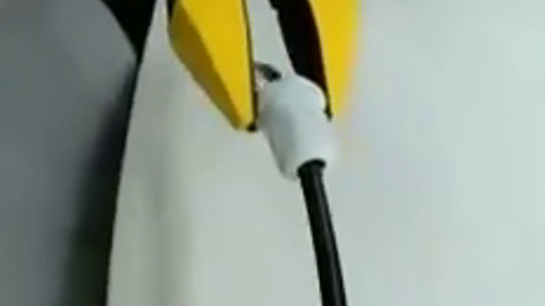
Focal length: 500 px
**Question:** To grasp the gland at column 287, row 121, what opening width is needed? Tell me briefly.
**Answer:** About 1.9 cm.

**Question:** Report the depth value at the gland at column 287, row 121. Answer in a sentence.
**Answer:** I'd say 14.6 cm.

